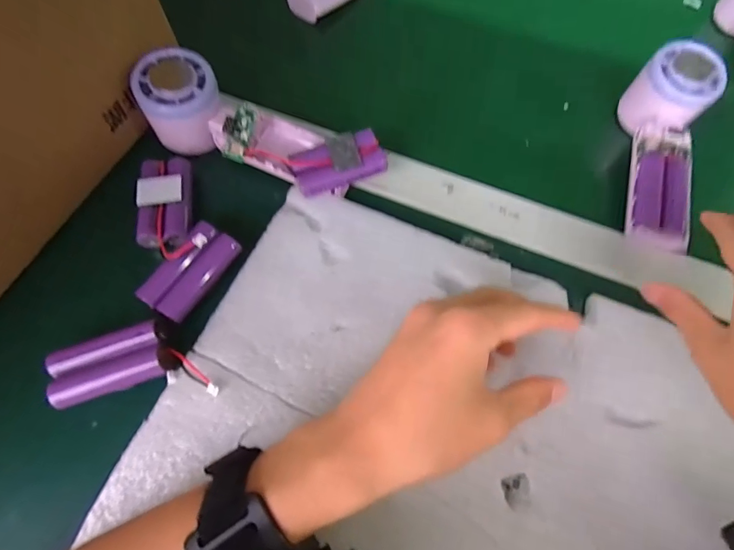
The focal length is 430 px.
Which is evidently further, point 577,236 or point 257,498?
point 577,236

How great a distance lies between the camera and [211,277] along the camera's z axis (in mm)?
294

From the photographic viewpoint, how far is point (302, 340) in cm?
27.7

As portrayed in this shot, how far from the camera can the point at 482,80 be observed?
453mm

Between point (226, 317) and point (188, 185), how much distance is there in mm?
112

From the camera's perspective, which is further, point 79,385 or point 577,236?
point 577,236

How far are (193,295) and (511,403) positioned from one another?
20.7 centimetres

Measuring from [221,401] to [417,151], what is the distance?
317 mm

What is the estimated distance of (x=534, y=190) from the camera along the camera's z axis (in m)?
0.47

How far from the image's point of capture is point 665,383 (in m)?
0.27

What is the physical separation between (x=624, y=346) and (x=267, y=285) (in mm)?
237

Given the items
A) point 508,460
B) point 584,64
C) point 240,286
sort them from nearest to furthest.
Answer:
point 508,460 → point 240,286 → point 584,64

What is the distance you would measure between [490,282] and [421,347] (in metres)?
0.12

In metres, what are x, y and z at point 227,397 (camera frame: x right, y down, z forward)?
(-0.083, 0.074, 0.262)

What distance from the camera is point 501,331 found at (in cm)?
20.5

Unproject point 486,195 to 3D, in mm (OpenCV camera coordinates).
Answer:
(94, -63, 341)

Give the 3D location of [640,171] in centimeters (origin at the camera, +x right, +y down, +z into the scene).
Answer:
(21.0, -8.0, 33.0)

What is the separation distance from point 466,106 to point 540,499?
0.37 m

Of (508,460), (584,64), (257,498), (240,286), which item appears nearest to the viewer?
(257,498)

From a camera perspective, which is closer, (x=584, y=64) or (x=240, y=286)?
(x=240, y=286)

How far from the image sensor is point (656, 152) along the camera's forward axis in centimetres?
32.8

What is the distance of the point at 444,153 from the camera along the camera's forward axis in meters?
0.47

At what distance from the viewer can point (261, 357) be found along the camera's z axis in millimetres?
274
